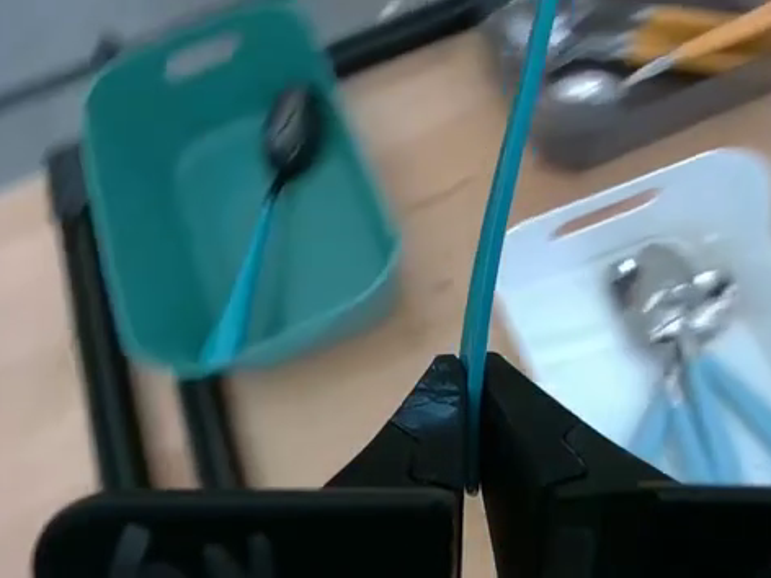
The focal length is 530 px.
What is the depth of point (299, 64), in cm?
34.1
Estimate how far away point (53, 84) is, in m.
1.390
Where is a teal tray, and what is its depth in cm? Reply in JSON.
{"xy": [178, 103], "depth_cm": 34.6}
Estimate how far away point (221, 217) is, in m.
0.356
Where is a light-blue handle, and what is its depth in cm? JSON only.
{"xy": [226, 338], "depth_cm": 29.8}
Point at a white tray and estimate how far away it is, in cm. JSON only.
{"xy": [708, 213], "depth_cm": 27.7}
